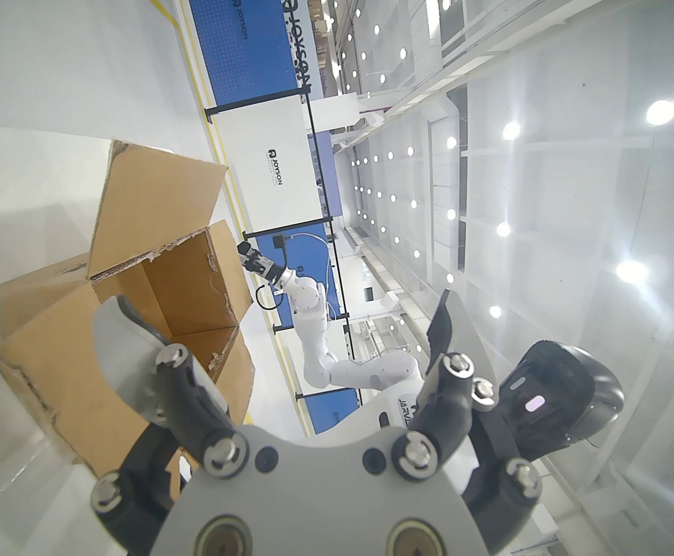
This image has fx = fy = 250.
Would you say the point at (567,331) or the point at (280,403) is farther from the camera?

point at (567,331)

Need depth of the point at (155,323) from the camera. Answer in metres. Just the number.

0.51

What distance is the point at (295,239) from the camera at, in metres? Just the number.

3.21

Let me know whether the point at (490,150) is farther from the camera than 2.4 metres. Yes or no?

Yes.

